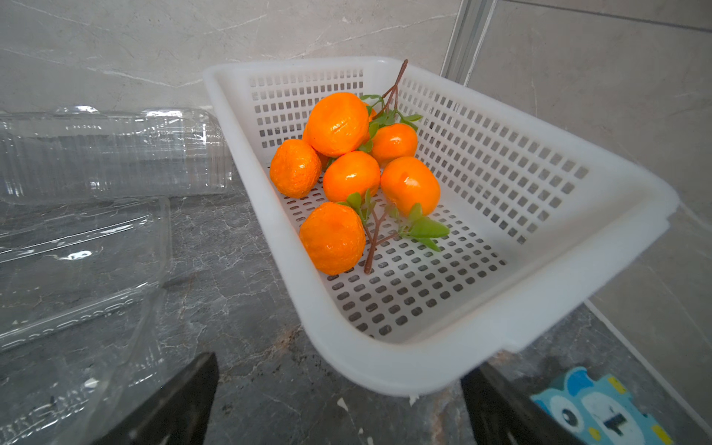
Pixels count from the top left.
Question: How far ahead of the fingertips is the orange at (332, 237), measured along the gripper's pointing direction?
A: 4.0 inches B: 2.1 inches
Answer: A: 4.0 inches

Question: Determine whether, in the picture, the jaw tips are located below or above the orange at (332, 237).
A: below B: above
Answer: A: below

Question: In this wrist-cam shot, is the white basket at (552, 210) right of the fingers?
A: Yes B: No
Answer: A: Yes

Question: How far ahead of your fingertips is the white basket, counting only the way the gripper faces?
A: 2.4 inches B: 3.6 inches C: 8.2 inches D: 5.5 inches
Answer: D: 5.5 inches

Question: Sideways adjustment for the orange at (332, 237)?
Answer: 0.4 inches to the left

